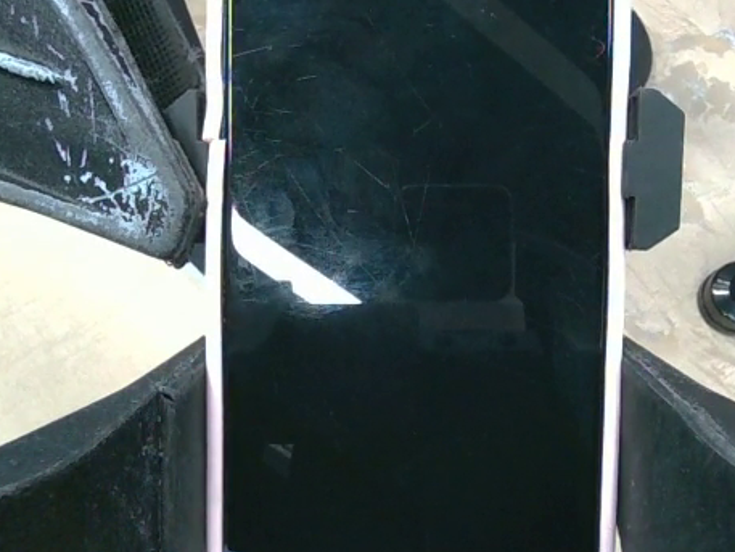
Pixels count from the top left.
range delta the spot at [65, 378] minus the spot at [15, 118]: 0.302 m.
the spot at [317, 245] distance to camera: 0.125 m.
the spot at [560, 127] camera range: 0.120 m.
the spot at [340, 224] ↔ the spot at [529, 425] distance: 0.049 m.
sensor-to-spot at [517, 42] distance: 0.121 m.
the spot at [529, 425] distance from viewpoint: 0.121 m.
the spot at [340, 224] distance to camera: 0.125 m.
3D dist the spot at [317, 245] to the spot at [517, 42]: 0.050 m.
